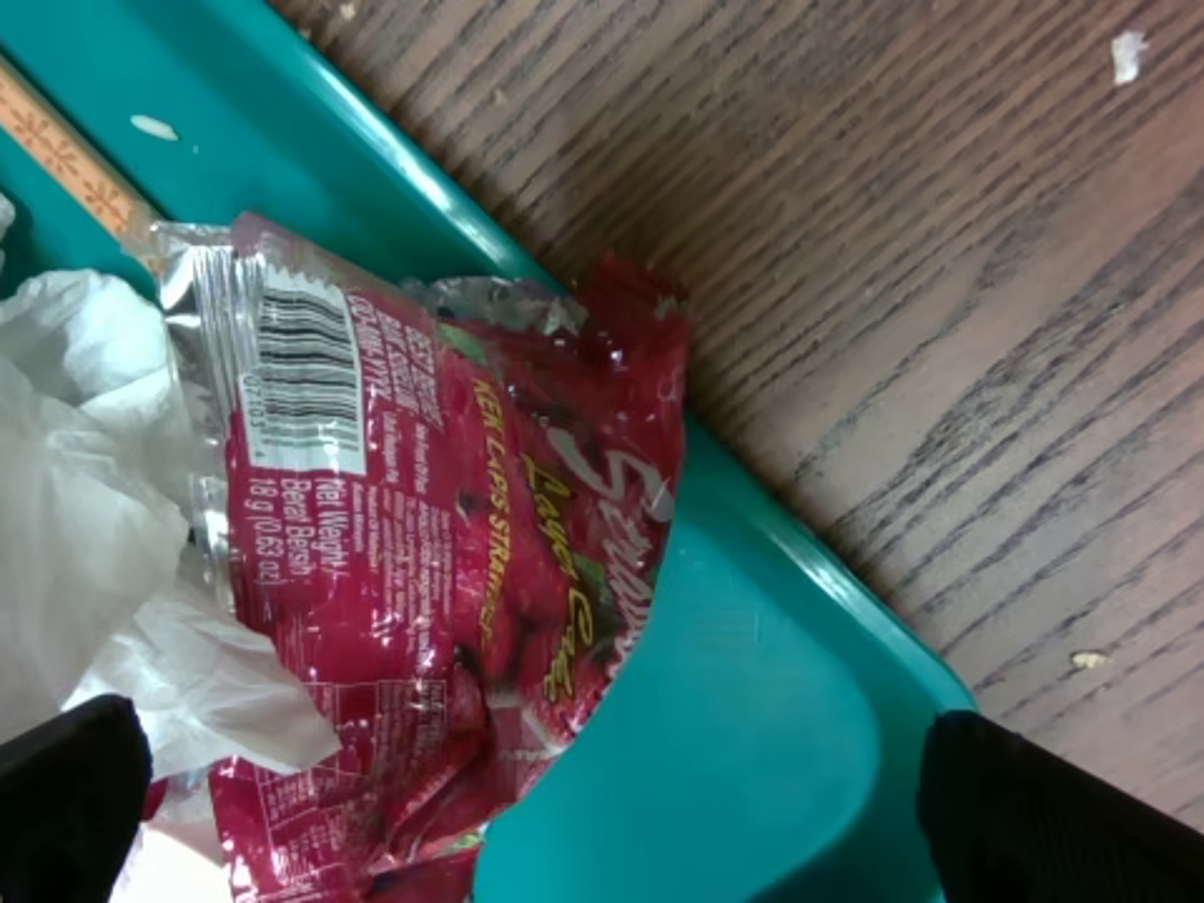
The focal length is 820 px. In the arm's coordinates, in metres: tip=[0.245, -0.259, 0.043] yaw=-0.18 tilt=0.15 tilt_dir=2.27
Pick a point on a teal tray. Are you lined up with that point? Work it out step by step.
Teal tray: at (726, 793)
Spot straight below the gripper: (544, 664)
Gap right in the image ≈ 0.033 m
Gap up in the image ≈ -0.051 m
Image right, in the arm's axes = (cos(yaw), sin(yaw)) = (cos(-0.18), sin(-0.18)) = (0.984, -0.179)
Image up, in the arm's axes = (-sin(yaw), cos(yaw)) = (0.179, 0.984)
Move = gap right × image right + gap up × image up = 0.033 × (0.984, -0.179) + (-0.051) × (0.179, 0.984) = (0.023, -0.056) m
Goal = tip + move = (0.245, -0.259) + (0.023, -0.056) = (0.268, -0.315) m
Length of the move = √(0.023² + (-0.056)²) = 0.061 m
Lined up (within 0.02 m)? 0.061 ≥ 0.02, so no
